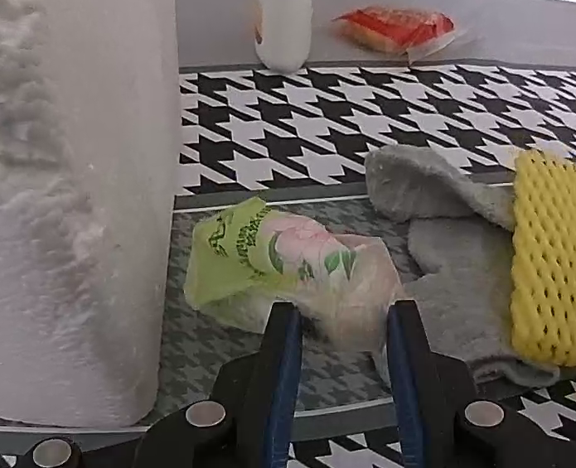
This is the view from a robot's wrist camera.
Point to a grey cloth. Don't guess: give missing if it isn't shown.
x=447, y=272
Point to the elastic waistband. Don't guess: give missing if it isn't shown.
missing
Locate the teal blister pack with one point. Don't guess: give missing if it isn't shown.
missing
